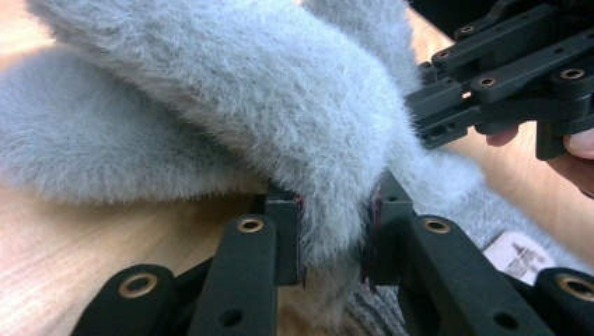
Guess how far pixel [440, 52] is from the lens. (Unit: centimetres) It's about 14.6 centimetres away.
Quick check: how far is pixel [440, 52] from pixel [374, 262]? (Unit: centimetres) Around 11.5 centimetres.
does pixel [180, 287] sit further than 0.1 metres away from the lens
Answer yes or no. No
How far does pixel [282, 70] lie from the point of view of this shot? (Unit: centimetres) It's 8.1 centimetres away.
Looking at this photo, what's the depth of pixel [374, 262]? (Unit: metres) About 0.081 metres.
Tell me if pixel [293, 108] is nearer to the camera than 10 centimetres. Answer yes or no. Yes
